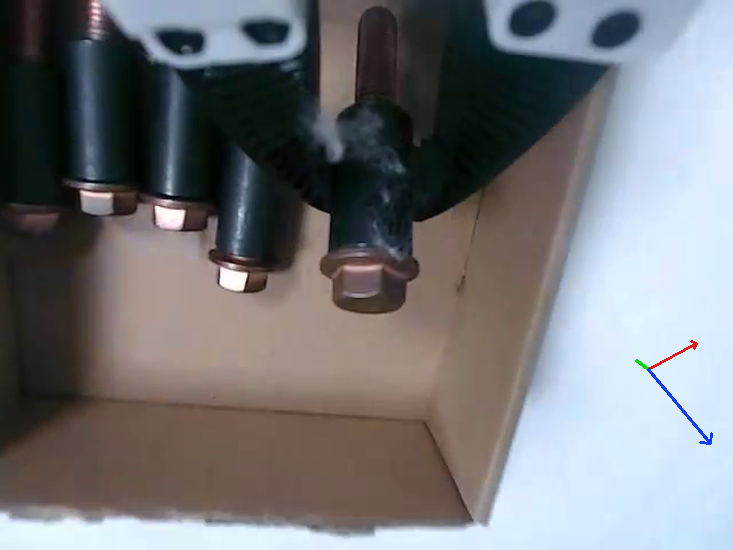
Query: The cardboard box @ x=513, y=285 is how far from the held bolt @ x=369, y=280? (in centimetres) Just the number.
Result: 5.2
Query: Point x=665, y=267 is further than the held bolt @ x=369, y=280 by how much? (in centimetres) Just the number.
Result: 7.9
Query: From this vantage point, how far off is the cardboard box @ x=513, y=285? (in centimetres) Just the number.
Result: 14.8
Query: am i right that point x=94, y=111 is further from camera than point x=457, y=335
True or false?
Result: False
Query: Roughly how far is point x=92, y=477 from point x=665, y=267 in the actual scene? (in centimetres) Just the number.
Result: 20.7
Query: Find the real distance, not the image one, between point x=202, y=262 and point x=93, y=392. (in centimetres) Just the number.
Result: 6.2
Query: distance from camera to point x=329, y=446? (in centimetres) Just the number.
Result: 17.8
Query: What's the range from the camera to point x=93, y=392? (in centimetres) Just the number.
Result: 18.2
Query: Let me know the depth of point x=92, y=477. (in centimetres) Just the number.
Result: 15.0
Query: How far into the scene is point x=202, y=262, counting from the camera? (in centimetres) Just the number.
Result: 17.1
